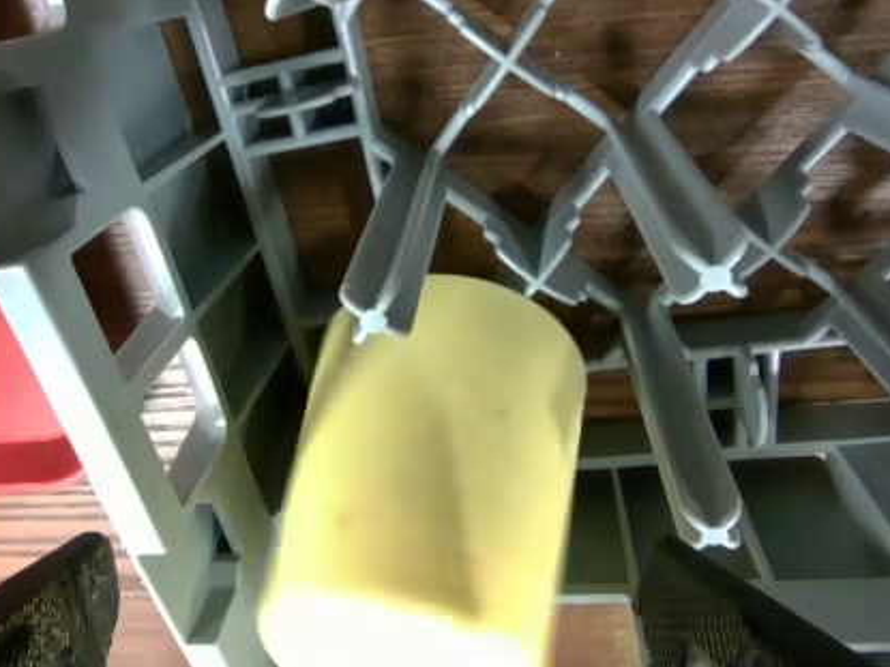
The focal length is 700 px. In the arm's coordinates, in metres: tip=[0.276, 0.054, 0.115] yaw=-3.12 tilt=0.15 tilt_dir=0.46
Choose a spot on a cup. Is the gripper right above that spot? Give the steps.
Cup: pixel (438, 468)
Spot straight below the gripper: (423, 309)
Offset right in the image ≈ 0.007 m
Offset up in the image ≈ -0.021 m
Image right, in the arm's axes = (cos(yaw), sin(yaw)) = (cos(-3.12), sin(-3.12)) = (-1.000, -0.022)
Image up, in the arm's axes = (-sin(yaw), cos(yaw)) = (0.022, -1.000)
Move = offset right · image right + offset up · image up = 0.007 · (-1.000, -0.022) + (-0.021) · (0.022, -1.000) = (-0.007, 0.021) m
New position = tip + move = (0.276, 0.054) + (-0.007, 0.021) = (0.269, 0.075) m
Distance to move = √((-0.007)² + 0.021²) = 0.022 m
Lined up (within 0.02 m)? 0.022 ≥ 0.02, so no
